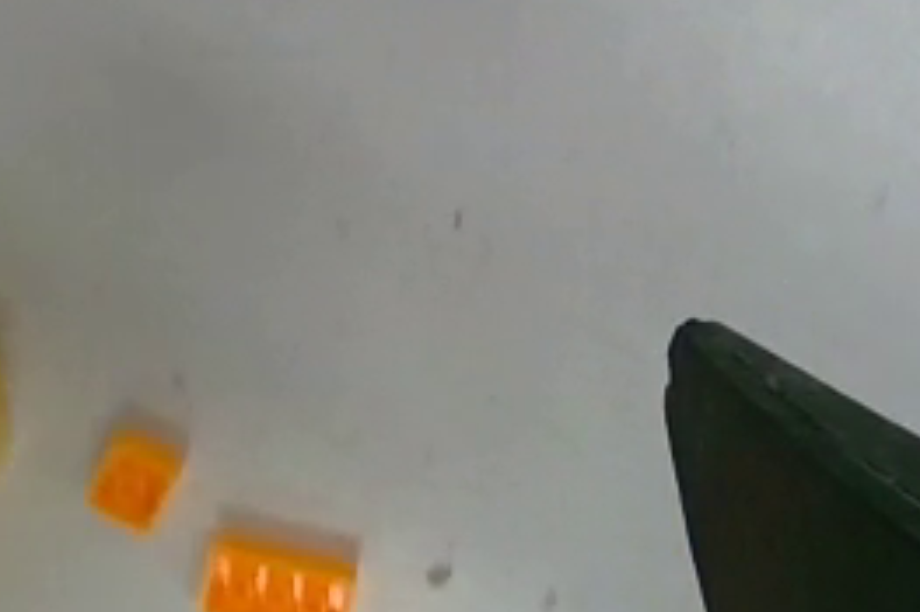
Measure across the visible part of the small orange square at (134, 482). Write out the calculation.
Real size ≈ 2.0 cm
Endpoints: (118, 523), (154, 435)
Size in pixels = √((154 − 118)² + (523 − 435)²) = 95 px
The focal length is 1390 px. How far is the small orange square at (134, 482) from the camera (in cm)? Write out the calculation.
Distance from the camera = focal length × real size / size in pixels = 1390 × 2.0 / 95 = 29.3 cm
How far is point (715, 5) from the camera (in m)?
0.279
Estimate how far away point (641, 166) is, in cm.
28.4
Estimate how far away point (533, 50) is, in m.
0.284
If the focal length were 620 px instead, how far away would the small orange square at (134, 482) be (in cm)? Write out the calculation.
Distance from the camera = focal length × real size / size in pixels = 620 × 2.0 / 95 = 13.1 cm
